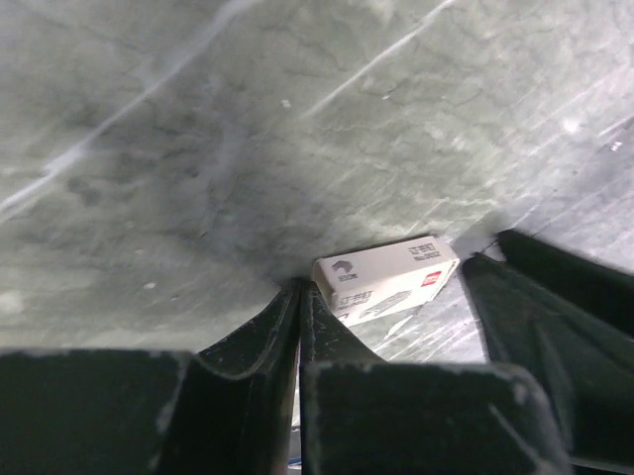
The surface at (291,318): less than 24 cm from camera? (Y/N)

Y

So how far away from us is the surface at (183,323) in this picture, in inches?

around 5.4 in

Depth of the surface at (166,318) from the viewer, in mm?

around 132 mm

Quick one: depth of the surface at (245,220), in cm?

around 11.5 cm

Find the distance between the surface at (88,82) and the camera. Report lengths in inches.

around 2.9 in

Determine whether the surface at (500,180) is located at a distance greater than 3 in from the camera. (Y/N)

Y

